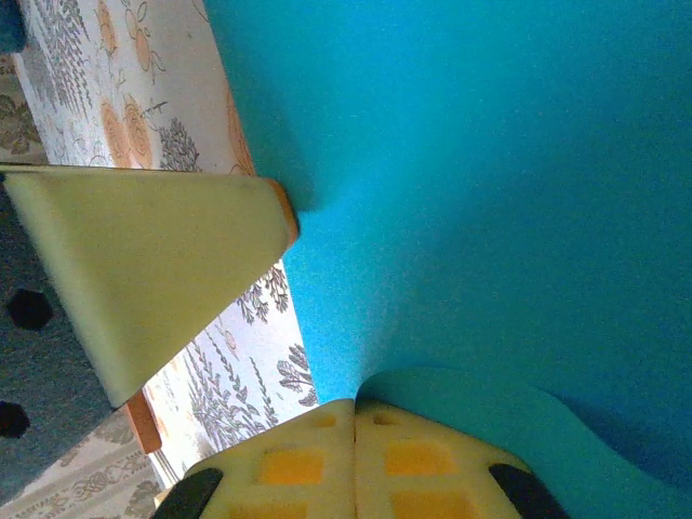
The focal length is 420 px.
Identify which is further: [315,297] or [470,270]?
[315,297]

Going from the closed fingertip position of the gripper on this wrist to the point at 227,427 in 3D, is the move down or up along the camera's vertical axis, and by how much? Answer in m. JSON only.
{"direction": "down", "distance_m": 0.046}

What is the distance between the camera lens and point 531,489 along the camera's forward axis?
5.7 centimetres

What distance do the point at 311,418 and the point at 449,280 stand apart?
38 mm

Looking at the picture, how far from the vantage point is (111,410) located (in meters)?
0.062

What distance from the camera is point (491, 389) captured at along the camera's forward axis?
66 millimetres

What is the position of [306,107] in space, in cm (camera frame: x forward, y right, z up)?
(7.8, -0.8, 2.8)

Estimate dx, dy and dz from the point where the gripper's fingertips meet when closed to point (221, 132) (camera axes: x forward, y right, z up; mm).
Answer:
(16, -35, 69)

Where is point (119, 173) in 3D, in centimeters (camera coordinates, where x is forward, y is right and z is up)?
(6.3, -3.4, 1.3)

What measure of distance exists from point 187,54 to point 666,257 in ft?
0.379

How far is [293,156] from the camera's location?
8.7cm

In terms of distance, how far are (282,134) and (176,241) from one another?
0.111 ft

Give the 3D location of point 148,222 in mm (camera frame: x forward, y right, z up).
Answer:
(63, -30, 6)

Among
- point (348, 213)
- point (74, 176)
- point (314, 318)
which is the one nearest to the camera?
point (74, 176)

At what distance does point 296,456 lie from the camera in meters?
0.070

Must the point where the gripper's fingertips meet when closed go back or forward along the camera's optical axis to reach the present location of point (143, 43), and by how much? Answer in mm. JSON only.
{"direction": "forward", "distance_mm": 41}

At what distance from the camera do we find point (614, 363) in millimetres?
50

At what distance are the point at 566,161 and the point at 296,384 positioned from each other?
0.097 metres

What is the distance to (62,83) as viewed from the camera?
265 mm

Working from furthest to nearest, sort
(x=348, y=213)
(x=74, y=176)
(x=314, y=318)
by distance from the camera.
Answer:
(x=314, y=318) > (x=348, y=213) > (x=74, y=176)

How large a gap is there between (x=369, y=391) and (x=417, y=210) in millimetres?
45

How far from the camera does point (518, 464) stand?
0.063m

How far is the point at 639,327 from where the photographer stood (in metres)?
0.046

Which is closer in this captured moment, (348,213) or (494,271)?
(494,271)

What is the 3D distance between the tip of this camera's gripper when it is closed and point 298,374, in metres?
0.030

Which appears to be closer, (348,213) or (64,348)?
(64,348)

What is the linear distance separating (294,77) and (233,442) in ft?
0.597
